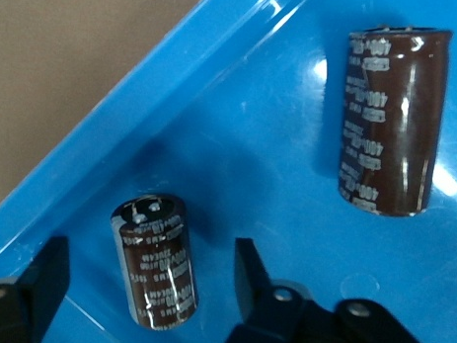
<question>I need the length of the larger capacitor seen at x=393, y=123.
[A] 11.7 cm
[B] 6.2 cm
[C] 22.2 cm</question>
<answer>[B] 6.2 cm</answer>
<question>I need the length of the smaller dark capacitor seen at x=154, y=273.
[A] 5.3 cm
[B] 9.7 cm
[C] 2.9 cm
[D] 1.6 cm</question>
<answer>[A] 5.3 cm</answer>
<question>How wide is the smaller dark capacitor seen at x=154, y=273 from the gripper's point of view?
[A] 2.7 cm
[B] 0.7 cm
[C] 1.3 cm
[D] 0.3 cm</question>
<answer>[A] 2.7 cm</answer>
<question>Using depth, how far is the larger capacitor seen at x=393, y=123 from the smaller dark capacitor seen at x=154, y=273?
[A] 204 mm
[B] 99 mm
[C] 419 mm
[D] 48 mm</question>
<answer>[B] 99 mm</answer>
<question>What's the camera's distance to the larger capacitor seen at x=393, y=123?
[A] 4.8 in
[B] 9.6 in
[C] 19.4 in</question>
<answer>[A] 4.8 in</answer>
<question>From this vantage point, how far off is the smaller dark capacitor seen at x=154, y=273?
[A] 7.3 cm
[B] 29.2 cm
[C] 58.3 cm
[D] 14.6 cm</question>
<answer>[D] 14.6 cm</answer>
